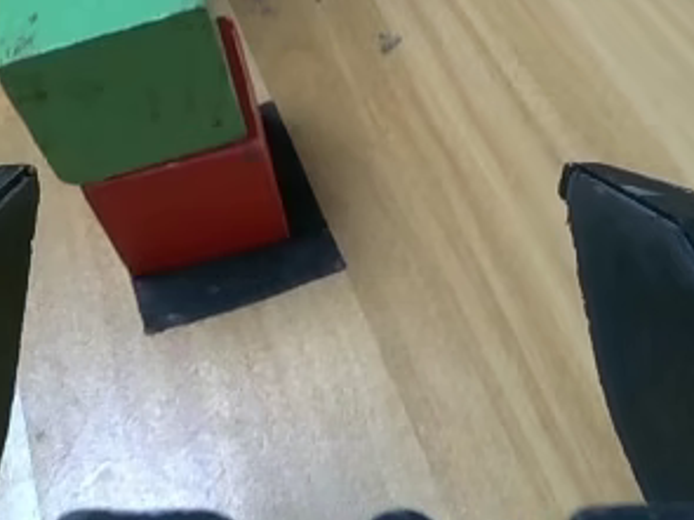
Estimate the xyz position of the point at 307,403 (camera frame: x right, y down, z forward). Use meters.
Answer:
(-0.009, 0.030, 0.202)

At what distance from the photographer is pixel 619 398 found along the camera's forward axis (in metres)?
0.115

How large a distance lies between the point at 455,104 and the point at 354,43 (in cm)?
3.5

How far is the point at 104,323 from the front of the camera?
21.5 centimetres

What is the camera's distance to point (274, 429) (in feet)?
0.655

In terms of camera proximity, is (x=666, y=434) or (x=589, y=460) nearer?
(x=666, y=434)

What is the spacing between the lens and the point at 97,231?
0.228 m

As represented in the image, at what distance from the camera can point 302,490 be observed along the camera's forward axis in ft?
0.633

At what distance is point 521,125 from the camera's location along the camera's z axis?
0.233 metres

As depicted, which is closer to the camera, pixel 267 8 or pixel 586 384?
pixel 586 384

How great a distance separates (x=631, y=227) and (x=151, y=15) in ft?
0.295

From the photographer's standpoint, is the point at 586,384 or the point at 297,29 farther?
the point at 297,29

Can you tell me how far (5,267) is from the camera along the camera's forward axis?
0.106m

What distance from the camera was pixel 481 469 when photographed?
0.631ft

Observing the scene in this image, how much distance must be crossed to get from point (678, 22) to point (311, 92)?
0.095 metres

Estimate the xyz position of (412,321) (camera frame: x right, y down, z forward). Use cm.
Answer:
(1.4, 1.3, 20.9)

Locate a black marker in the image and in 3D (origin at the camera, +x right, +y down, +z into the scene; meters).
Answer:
(241, 257), at (-0.025, -0.001, 0.222)

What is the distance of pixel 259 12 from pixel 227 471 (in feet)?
0.435
